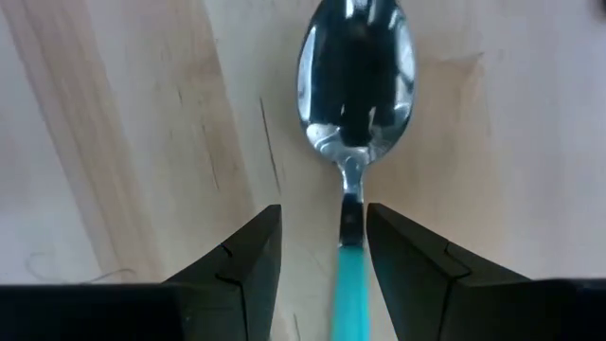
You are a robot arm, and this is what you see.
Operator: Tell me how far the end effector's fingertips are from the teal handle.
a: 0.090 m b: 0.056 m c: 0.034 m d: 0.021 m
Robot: c
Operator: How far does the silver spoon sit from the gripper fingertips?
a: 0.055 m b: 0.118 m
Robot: a
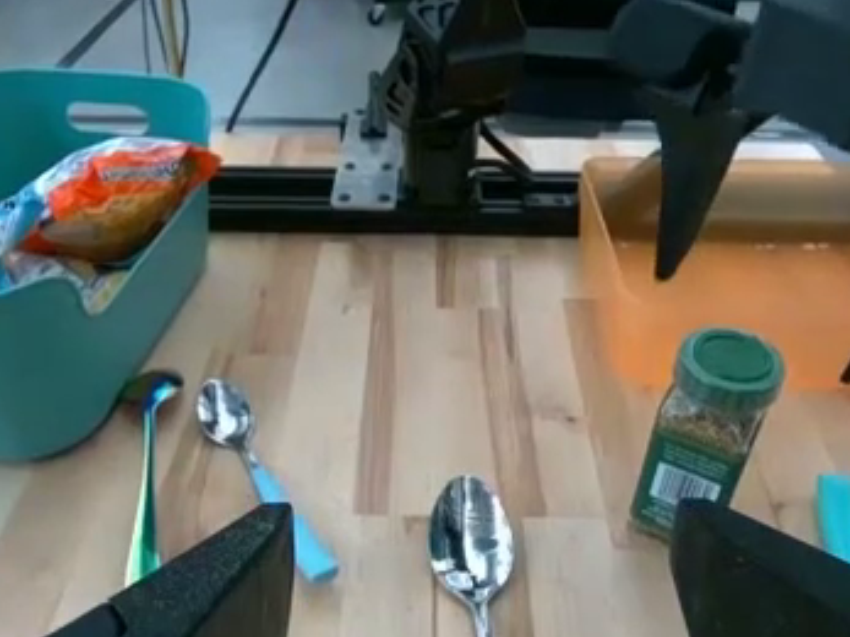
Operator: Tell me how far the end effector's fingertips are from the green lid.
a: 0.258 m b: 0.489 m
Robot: a
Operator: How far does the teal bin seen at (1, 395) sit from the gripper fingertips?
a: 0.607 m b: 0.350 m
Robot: b
